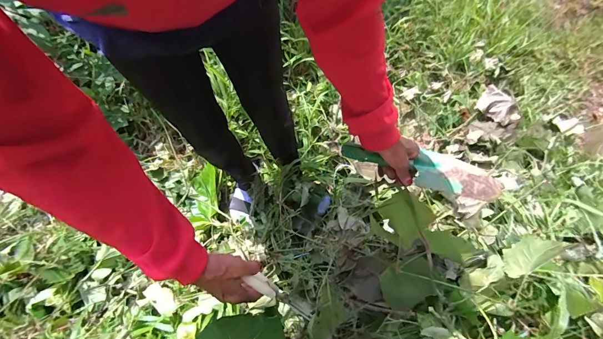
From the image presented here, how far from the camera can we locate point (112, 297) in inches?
32.93

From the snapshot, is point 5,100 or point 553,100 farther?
point 553,100

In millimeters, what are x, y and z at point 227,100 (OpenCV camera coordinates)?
(-220, -207, 950)

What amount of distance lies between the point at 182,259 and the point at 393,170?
1.095ft

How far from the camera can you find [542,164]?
0.890 m

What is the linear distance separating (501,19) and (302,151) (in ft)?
3.205

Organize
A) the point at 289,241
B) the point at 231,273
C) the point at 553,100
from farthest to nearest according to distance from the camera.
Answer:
the point at 553,100, the point at 289,241, the point at 231,273

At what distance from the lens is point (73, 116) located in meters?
0.300

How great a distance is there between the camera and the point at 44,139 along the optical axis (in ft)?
0.856

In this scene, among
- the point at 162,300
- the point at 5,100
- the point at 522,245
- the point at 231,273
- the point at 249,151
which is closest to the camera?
the point at 5,100

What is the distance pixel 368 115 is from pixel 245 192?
63.8cm

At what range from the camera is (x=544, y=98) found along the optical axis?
44.80 inches

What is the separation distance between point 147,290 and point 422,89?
0.999m

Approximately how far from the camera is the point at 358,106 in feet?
1.405

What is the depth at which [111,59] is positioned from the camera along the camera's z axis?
0.510 m

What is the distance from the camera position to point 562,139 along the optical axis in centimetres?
99.7

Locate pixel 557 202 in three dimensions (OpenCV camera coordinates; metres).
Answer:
(0.684, 0.087, 0.848)

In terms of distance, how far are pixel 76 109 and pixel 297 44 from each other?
2.851 feet

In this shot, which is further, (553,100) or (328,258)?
(553,100)

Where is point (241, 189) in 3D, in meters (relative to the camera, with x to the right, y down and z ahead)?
(-0.187, 0.062, 0.993)

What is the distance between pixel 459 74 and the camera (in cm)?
109.2

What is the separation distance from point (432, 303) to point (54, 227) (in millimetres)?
994

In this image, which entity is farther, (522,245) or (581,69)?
(581,69)
